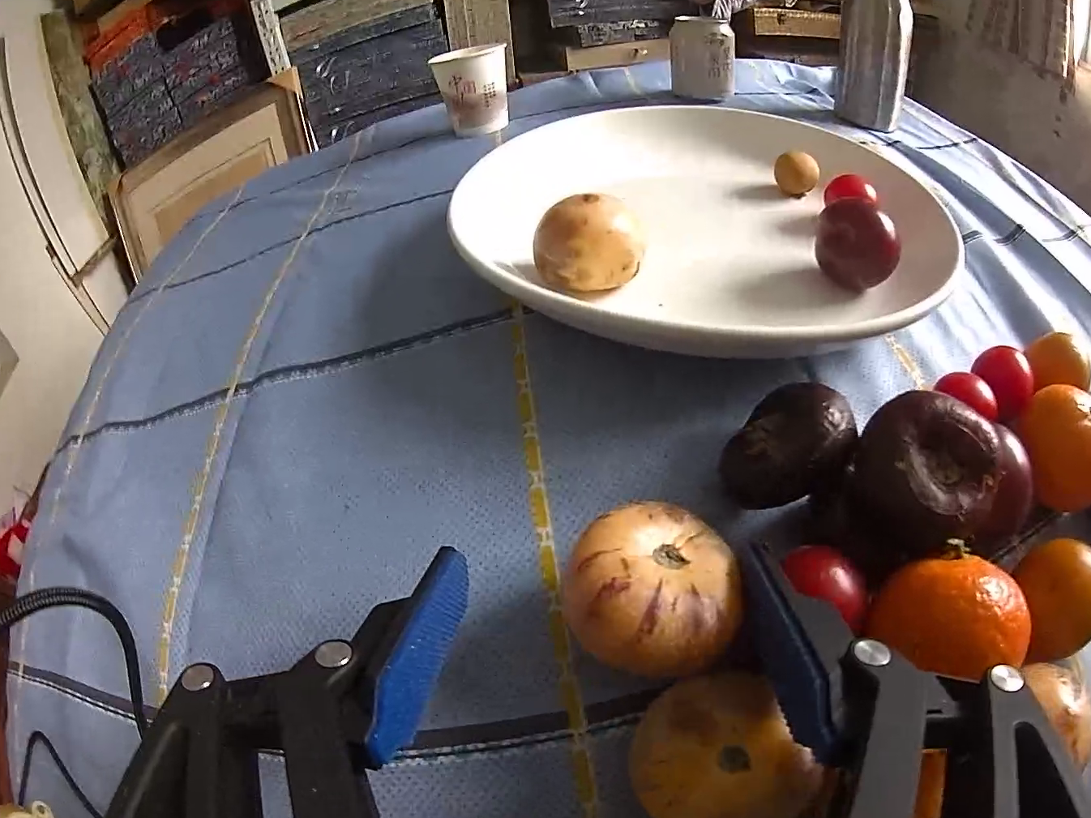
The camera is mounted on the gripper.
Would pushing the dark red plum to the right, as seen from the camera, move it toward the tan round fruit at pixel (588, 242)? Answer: no
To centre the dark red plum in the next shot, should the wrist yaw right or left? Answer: right
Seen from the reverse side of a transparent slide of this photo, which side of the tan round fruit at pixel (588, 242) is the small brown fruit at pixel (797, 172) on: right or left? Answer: left
